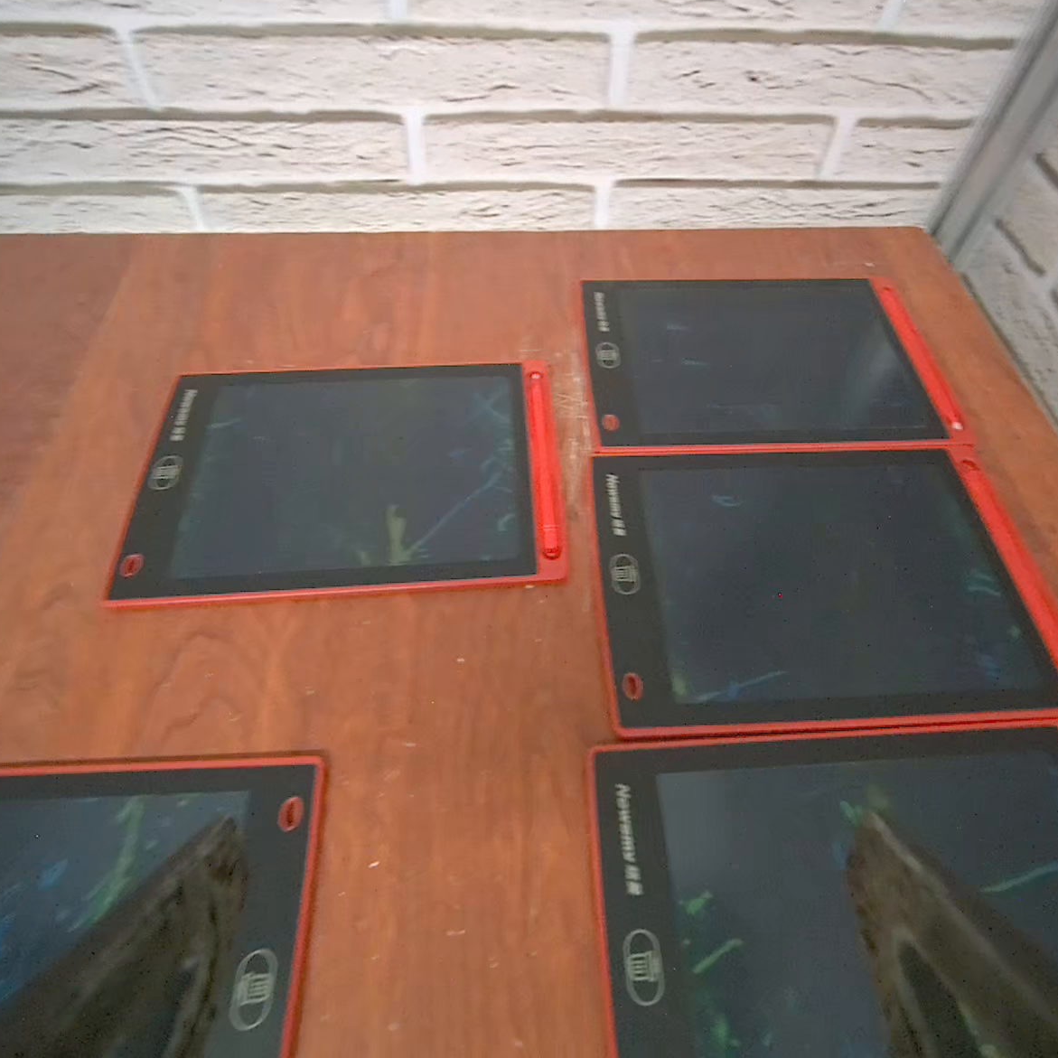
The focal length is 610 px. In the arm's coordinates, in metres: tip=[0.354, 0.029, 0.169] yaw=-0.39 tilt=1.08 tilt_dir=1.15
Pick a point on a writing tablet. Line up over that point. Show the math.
Writing tablet: pixel (341, 481)
Where the gripper would land: (535, 922)
Error right in the picture ≈ -0.107 m
Error up in the picture ≈ 0.183 m
Picture right, in the arm's axes = (cos(yaw), sin(yaw)) = (cos(-0.39), sin(-0.39)) = (0.925, -0.380)
Picture up, in the arm's axes = (-sin(yaw), cos(yaw)) = (0.380, 0.925)
Move = error right · picture right + error up · picture up = -0.107 · (0.925, -0.380) + 0.183 · (0.380, 0.925) = (-0.029, 0.210) m
Target = tip + move = (0.354, 0.029) + (-0.029, 0.210) = (0.325, 0.239) m
Length of the move = √((-0.029)² + 0.210²) = 0.212 m
Lined up already (within 0.02 m)? 0.212 ≥ 0.02, so no
